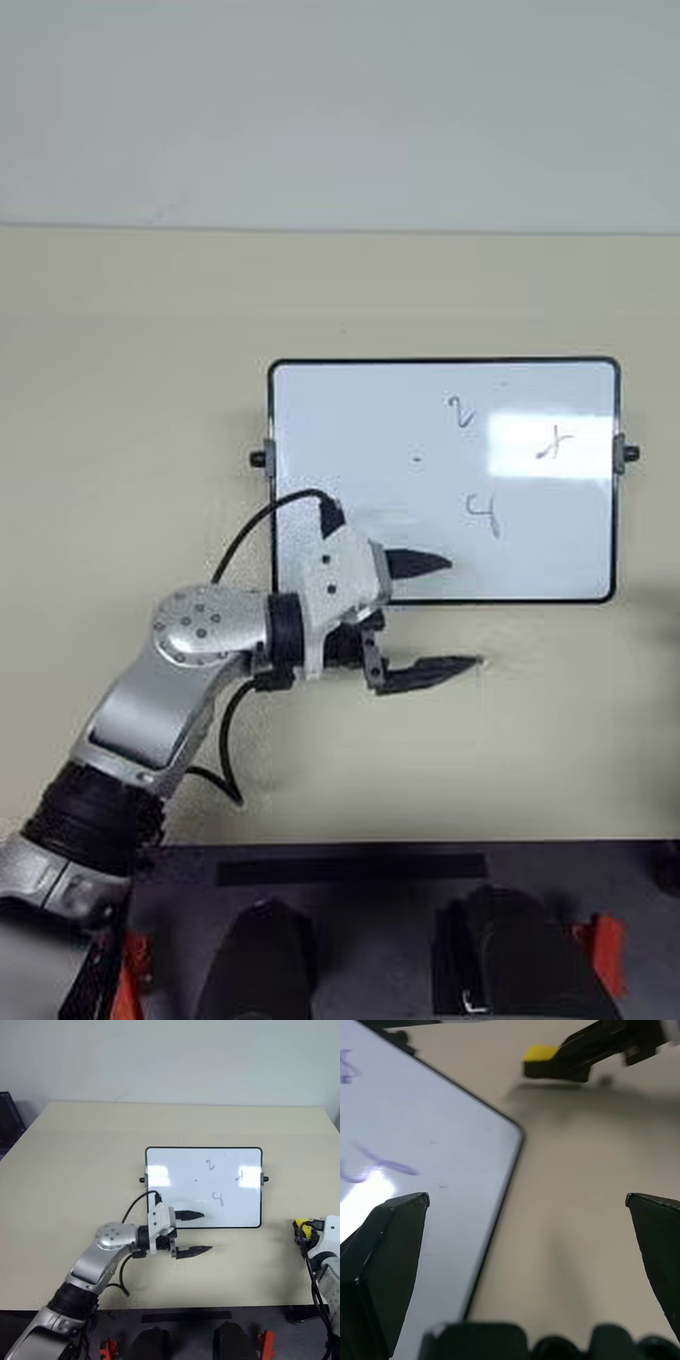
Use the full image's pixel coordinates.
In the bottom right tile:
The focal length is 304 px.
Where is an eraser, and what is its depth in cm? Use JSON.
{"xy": [542, 1054], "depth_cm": 29.6}
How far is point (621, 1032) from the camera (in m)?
0.240
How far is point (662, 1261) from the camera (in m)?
0.082
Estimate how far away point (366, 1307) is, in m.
0.060
